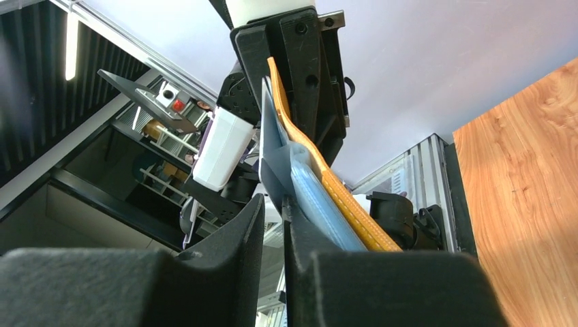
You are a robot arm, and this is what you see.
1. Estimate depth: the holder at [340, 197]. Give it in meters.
0.105
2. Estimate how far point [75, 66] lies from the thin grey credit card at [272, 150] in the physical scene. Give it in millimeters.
4029
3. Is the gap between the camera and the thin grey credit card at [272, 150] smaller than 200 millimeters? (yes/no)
Yes
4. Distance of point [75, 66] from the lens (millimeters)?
3236
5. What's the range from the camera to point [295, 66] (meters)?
0.187
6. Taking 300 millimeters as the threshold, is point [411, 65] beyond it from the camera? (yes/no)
Yes
